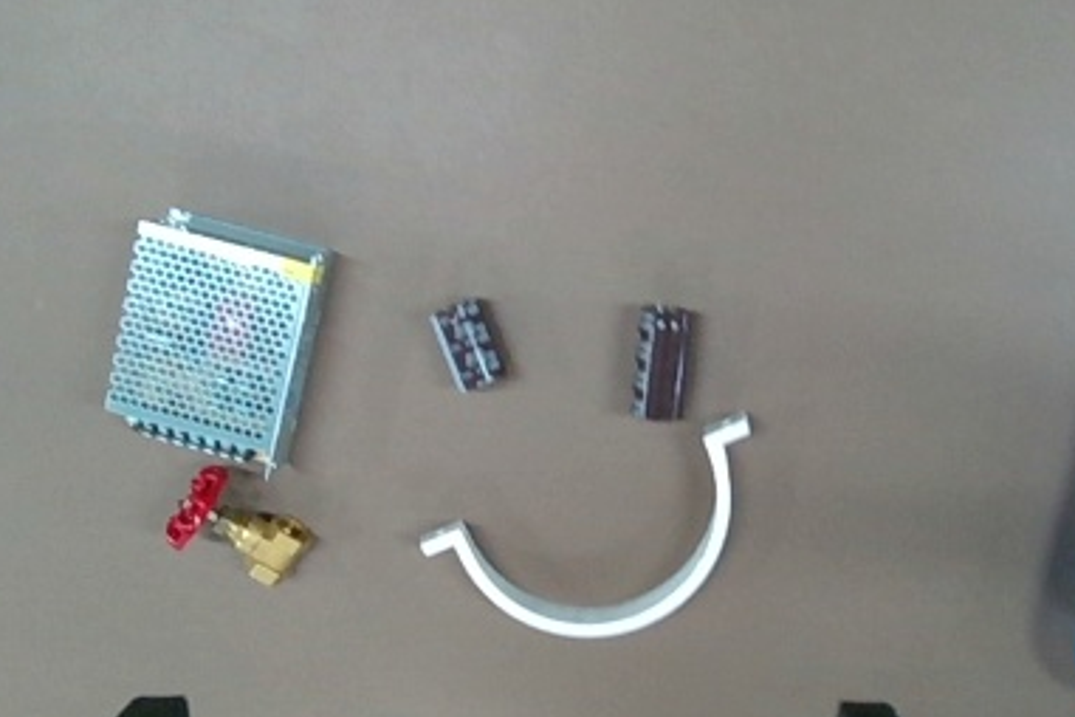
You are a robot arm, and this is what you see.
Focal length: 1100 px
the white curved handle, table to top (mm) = 23
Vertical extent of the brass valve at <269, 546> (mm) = 38
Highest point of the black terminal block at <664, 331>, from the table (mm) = 27
